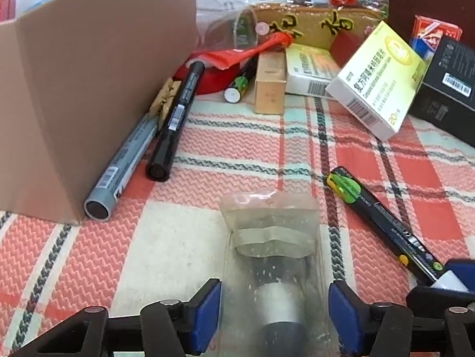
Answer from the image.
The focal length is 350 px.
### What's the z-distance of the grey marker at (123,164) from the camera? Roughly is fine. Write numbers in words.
One hundred ninety-three millimetres.

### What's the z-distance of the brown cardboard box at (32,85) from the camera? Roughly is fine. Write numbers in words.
One hundred eight millimetres.

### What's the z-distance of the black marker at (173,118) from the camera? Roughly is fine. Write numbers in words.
Two hundred twenty-nine millimetres.

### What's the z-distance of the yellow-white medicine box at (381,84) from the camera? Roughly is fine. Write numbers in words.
Two hundred sixty-eight millimetres.

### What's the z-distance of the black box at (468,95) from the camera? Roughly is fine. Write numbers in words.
Two hundred seventy-one millimetres.

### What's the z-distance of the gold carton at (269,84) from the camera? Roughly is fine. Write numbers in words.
Two hundred sixty-four millimetres.

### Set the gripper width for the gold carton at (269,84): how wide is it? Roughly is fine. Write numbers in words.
Twenty-five millimetres.

